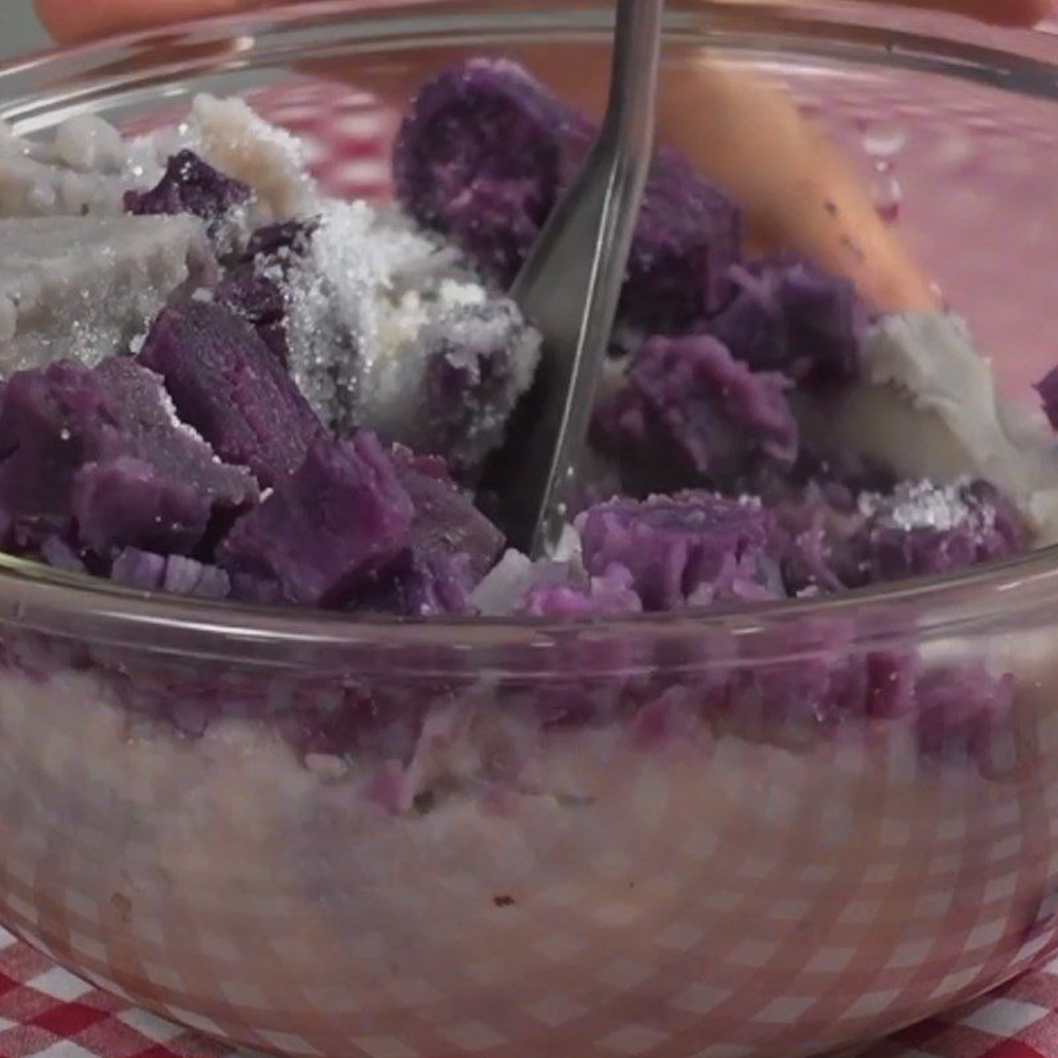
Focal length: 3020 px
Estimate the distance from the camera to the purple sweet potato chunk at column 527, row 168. 0.485 metres
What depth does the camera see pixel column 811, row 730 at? 0.342 metres
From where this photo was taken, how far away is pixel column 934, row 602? 0.338 metres
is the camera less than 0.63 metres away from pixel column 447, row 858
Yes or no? yes
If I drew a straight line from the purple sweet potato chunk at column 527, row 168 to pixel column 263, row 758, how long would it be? 0.168 metres
